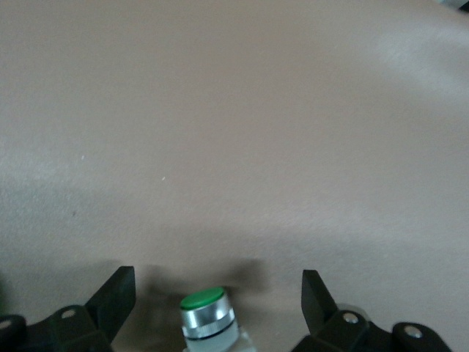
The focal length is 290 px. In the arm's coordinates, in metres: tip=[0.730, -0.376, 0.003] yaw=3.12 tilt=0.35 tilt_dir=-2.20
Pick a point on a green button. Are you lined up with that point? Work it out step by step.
Green button: at (202, 298)
Spot straight below the gripper: (219, 286)
Error right in the picture: about -0.011 m
Error up in the picture: about -0.003 m
Picture right, in the arm's axes = (cos(yaw), sin(yaw)) = (cos(3.12), sin(3.12)) = (-1.000, 0.022)
Picture up, in the arm's axes = (-sin(yaw), cos(yaw)) = (-0.022, -1.000)
Move = error right * picture right + error up * picture up = -0.011 * (-1.000, 0.022) + (-0.003) * (-0.022, -1.000) = (0.011, 0.003) m
Goal = tip + move = (0.730, -0.376) + (0.011, 0.003) = (0.741, -0.373) m
Length of the move = sqrt(0.011^2 + 0.003^2) = 0.011 m
Lined up (within 0.02 m)? 0.011 < 0.02, so yes
